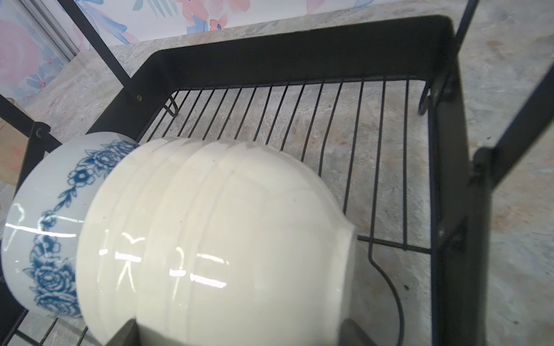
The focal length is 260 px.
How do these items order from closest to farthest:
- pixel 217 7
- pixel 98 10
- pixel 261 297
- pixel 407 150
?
pixel 261 297 < pixel 407 150 < pixel 217 7 < pixel 98 10

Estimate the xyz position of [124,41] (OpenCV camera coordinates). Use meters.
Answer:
(-0.343, -0.276, 0.545)

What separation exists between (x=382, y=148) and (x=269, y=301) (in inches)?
7.36

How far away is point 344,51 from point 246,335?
22.5 cm

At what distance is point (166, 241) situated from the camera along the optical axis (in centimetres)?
7.8

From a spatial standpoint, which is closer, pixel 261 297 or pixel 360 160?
pixel 261 297

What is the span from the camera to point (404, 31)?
0.715ft

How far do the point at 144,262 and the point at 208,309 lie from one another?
2.6 cm

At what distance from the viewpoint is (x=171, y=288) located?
0.07 m

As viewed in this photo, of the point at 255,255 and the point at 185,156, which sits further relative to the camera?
the point at 185,156

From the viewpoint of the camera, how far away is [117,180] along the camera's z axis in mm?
99

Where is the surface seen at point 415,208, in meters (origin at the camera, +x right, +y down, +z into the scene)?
(0.096, 0.024, 0.197)

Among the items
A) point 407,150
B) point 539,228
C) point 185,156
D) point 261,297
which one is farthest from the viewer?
point 407,150

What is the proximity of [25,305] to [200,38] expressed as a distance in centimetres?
43.8

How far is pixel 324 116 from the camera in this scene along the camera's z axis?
0.867 ft

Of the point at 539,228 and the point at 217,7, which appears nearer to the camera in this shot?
the point at 539,228

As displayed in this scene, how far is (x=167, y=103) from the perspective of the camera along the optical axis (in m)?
0.33

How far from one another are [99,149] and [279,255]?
0.12 metres

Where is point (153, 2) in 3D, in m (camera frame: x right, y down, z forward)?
(-0.232, -0.299, 0.466)

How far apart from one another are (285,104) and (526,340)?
236mm

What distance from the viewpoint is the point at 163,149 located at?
0.11 m

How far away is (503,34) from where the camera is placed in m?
0.29

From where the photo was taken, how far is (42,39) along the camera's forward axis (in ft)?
1.79
